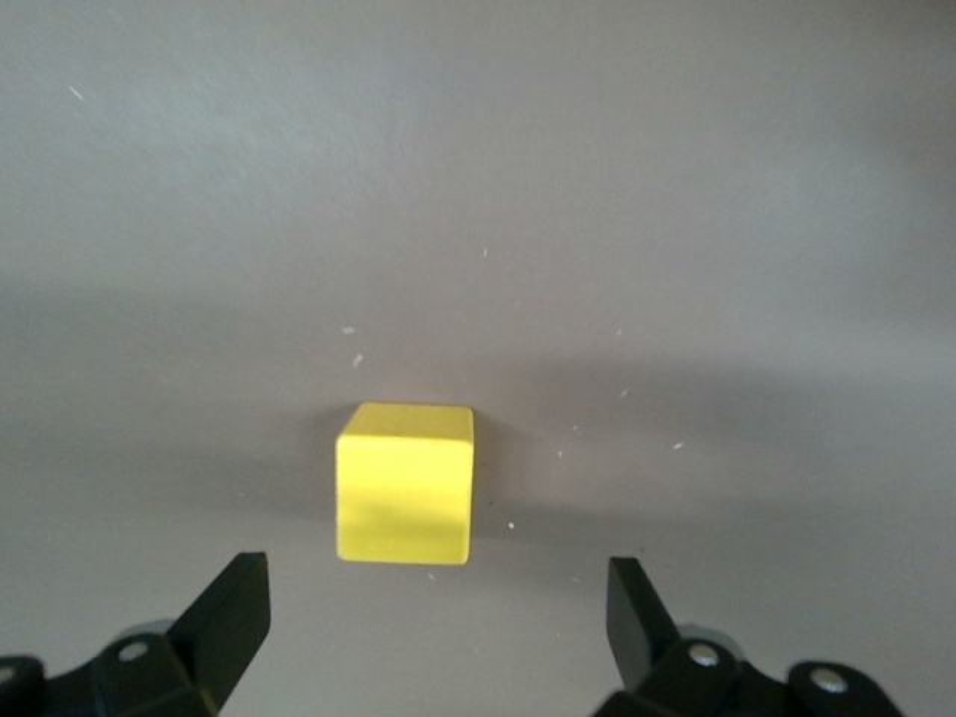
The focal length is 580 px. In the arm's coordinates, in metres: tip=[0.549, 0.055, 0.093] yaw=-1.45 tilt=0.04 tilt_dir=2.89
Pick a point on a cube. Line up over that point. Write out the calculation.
Cube: at (407, 483)
Spot straight below the gripper: (451, 517)
Gap right in the image ≈ -0.015 m
Gap up in the image ≈ 0.013 m
Image right, in the arm's axes = (cos(yaw), sin(yaw)) = (cos(-1.45), sin(-1.45)) = (0.121, -0.993)
Image up, in the arm's axes = (-sin(yaw), cos(yaw)) = (0.993, 0.121)
Move = gap right * image right + gap up * image up = -0.015 * (0.121, -0.993) + 0.013 * (0.993, 0.121) = (0.011, 0.016) m
Target = tip + move = (0.549, 0.055) + (0.011, 0.016) = (0.560, 0.071) m
Length of the move = sqrt(0.011^2 + 0.016^2) = 0.019 m
Already lined up (within 0.02 m)? 0.019 < 0.02, so yes
